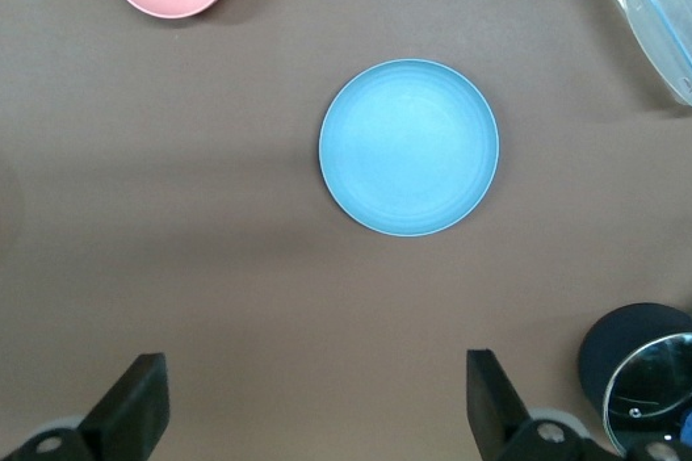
Measured at the fingertips, my distance to the blue plate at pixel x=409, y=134 is 17 inches.
